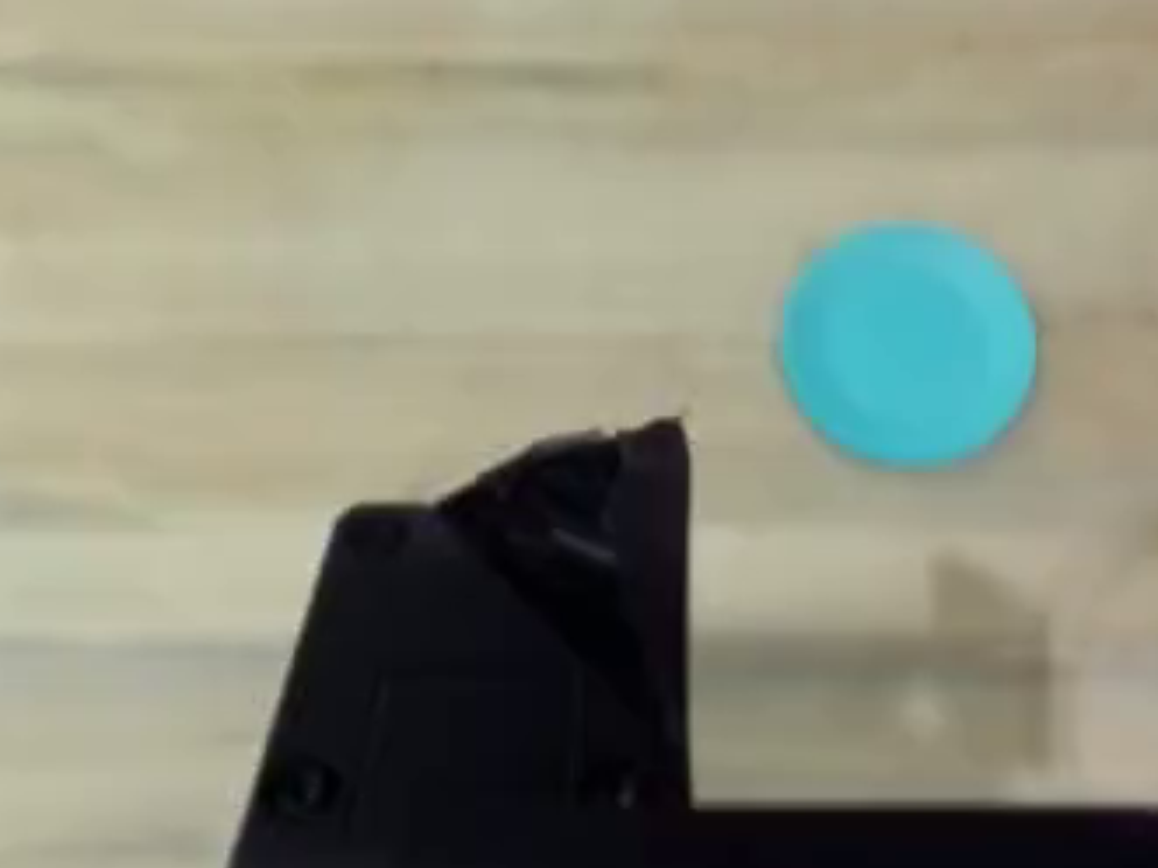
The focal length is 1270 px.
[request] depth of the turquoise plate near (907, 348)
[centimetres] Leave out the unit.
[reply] 57.7
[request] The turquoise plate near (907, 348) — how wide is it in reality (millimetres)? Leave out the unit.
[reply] 115
